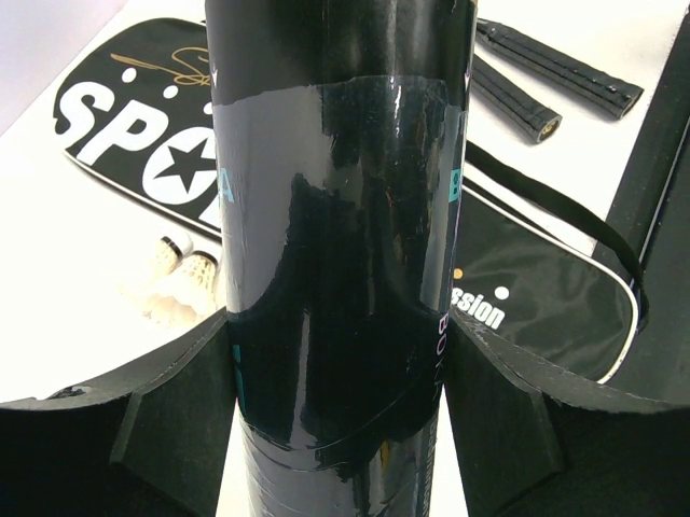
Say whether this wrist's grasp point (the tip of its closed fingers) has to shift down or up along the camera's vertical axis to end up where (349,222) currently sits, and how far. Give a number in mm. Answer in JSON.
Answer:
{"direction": "up", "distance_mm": 26}

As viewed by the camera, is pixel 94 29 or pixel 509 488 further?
pixel 94 29

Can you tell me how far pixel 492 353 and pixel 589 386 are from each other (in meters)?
0.022

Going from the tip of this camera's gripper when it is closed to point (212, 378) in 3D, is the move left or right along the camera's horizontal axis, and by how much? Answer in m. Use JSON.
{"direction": "left", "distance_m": 0.034}

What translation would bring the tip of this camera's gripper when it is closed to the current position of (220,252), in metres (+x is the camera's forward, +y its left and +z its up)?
(0.262, 0.122, 0.029)

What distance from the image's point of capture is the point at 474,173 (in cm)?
40.3

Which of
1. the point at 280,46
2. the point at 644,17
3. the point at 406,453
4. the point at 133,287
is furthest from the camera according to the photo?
the point at 644,17

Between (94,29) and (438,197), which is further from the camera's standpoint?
(94,29)

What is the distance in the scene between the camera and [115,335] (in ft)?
1.303

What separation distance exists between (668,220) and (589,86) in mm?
147

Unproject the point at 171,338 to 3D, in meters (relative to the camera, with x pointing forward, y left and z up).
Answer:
(0.386, 0.161, -0.068)

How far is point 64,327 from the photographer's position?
411 millimetres

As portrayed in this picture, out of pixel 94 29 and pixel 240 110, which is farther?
pixel 94 29

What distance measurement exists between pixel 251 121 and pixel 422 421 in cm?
9.3

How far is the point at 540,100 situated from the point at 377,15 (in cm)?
41.3

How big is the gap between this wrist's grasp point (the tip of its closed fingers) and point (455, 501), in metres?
0.231

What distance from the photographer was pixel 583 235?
0.362 m

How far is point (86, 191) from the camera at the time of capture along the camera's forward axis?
1.556 feet

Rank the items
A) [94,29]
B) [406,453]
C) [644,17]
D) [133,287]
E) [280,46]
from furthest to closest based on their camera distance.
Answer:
[94,29] → [644,17] → [133,287] → [406,453] → [280,46]

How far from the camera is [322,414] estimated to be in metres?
0.111

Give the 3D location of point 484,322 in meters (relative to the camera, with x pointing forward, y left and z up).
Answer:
(0.332, -0.108, -0.046)

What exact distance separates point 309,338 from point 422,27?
7.1cm

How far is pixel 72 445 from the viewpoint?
56mm

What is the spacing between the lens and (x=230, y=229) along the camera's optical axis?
105 millimetres

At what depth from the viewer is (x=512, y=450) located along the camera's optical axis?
0.278 ft

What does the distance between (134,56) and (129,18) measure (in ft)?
0.345

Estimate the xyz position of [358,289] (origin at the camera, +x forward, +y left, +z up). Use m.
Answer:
(0.097, -0.003, -0.006)
